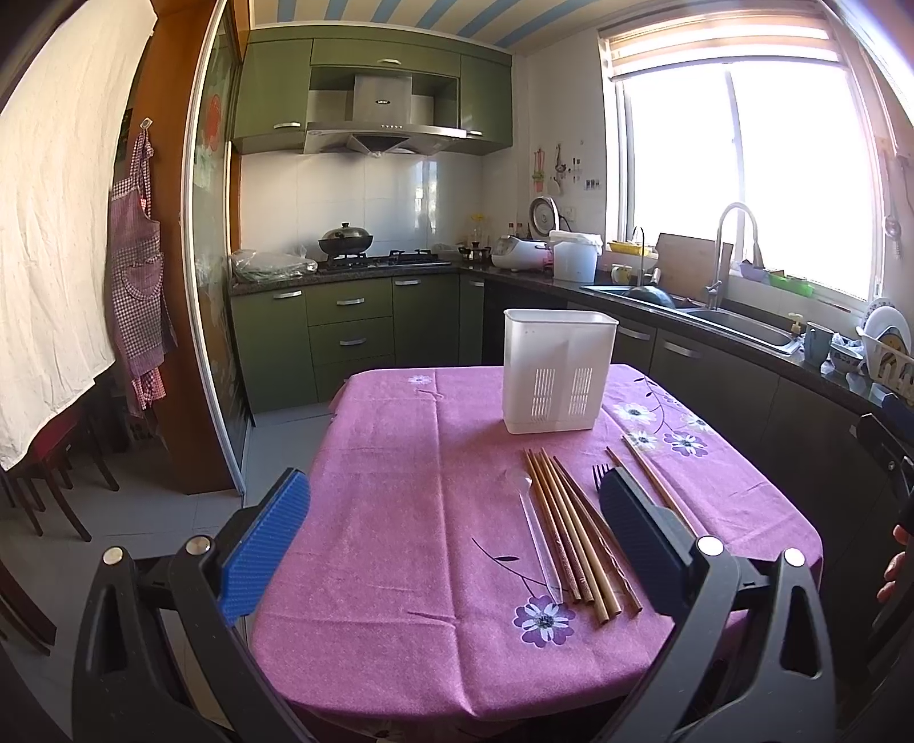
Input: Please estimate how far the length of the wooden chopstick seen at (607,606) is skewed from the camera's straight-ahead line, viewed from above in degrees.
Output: about 4°
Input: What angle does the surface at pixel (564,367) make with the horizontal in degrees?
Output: about 88°
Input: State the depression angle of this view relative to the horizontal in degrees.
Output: about 22°
